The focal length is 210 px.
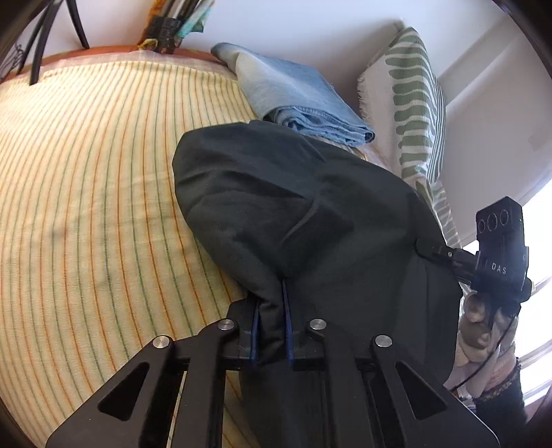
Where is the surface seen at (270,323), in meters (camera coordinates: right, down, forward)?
(0.000, 0.047, 0.096)

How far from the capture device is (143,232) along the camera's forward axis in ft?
0.35

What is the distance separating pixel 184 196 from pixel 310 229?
7.7 centimetres

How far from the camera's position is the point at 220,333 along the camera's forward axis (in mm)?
72

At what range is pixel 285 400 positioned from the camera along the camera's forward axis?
0.09 meters

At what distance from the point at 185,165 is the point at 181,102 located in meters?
0.13

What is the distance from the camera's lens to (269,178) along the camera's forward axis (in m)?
0.13

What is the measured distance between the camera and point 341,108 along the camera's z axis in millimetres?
333

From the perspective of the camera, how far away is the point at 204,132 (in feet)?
0.40

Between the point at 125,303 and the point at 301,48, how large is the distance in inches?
23.59

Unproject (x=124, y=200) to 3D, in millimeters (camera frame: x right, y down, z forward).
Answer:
(-91, -17, 108)

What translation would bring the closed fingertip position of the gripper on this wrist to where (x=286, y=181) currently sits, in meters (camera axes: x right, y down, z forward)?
(0.010, -0.064, 0.002)

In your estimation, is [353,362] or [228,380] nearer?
[353,362]

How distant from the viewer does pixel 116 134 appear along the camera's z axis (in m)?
0.12

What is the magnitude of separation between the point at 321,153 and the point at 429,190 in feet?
1.55

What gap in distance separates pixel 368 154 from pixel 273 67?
0.885 ft

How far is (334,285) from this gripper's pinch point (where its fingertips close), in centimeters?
4.2

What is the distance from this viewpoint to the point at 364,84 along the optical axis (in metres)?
0.47

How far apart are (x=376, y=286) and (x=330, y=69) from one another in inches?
24.51

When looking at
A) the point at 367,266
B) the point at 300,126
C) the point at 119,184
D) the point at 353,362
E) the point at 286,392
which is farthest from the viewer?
the point at 300,126

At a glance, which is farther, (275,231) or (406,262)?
(406,262)

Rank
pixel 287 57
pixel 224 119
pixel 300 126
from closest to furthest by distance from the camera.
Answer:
pixel 224 119
pixel 300 126
pixel 287 57

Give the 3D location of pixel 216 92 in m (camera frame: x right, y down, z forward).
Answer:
(-0.069, -0.172, 0.225)

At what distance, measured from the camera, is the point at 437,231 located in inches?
6.70

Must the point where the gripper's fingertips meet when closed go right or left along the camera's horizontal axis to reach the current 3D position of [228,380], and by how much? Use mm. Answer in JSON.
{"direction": "left", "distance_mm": 22}

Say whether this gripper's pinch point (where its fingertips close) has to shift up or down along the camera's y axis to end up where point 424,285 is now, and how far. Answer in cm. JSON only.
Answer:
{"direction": "down", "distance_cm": 2.2}

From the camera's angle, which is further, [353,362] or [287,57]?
[287,57]
